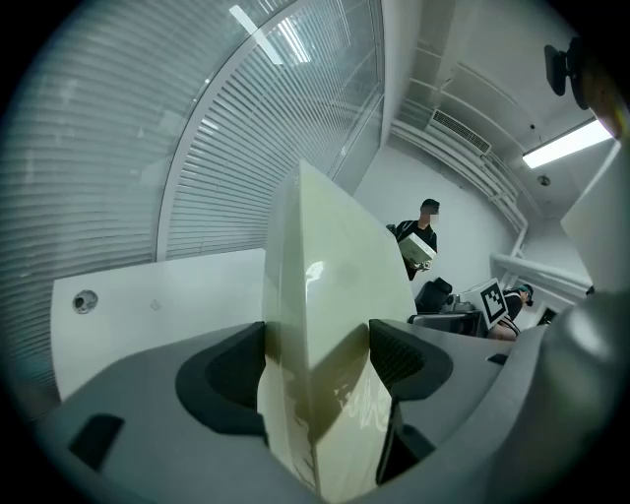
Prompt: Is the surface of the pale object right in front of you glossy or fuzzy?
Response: Glossy

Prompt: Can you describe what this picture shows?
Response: A fisheye view of a white room with slatted blinds along one side, where a pale, glossy object is between my gripper's jaws and people are in the background.

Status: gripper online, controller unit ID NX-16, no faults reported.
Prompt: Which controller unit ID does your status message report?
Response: My status message reports controller unit ID NX-16.

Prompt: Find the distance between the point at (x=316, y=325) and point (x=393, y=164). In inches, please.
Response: 109.7 inches.

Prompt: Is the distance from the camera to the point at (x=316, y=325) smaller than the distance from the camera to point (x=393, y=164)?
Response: Yes.

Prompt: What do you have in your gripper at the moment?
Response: A pale, cream-coloured glossy object

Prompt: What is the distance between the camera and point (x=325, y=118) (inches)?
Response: 24.5 inches.

